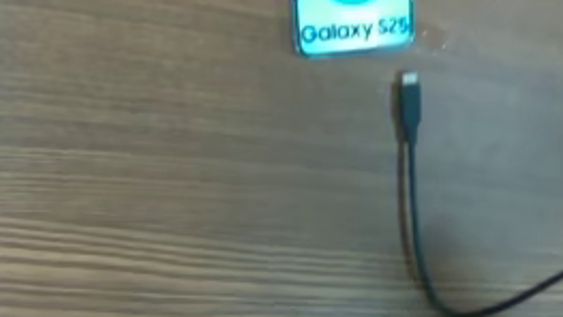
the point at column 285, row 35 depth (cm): 36.3
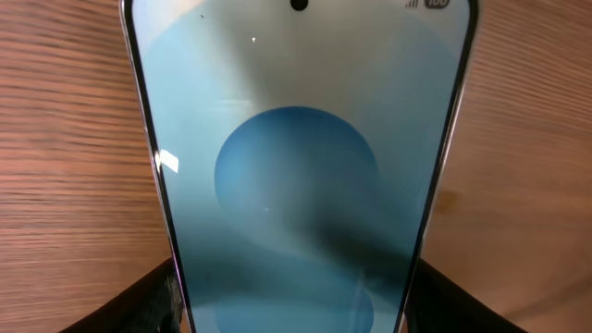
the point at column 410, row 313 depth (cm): 8.8
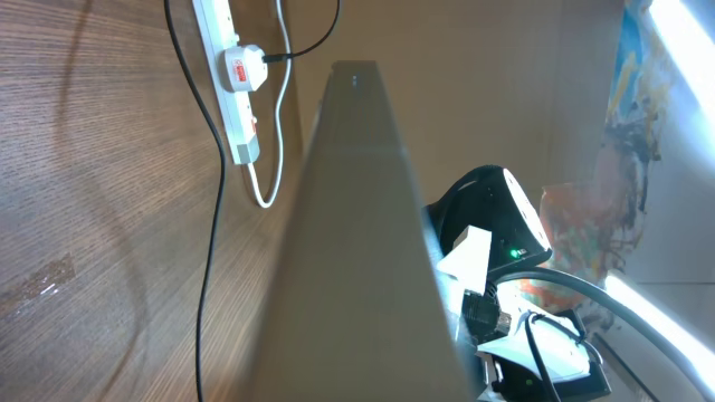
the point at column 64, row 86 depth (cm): 22.2
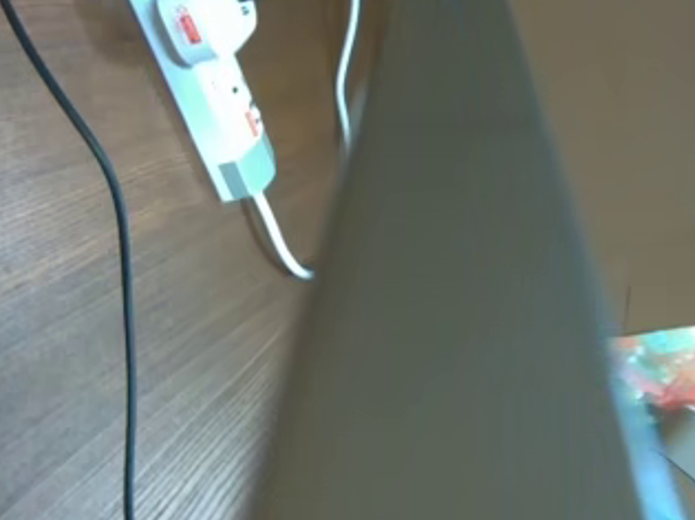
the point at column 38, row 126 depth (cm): 38.3
